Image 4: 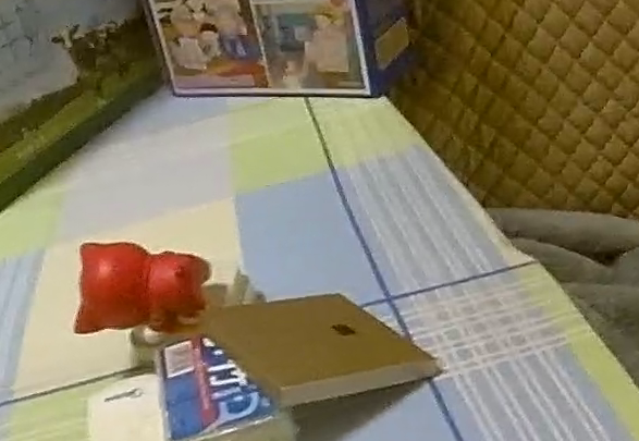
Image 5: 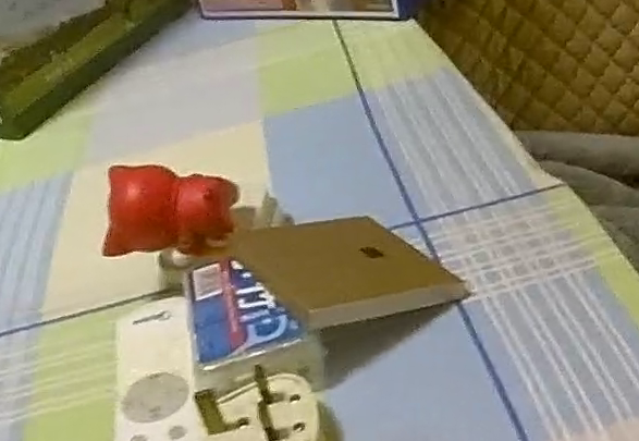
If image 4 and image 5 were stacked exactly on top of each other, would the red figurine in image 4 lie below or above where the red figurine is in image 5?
below
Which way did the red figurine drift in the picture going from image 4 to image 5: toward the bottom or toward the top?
toward the top
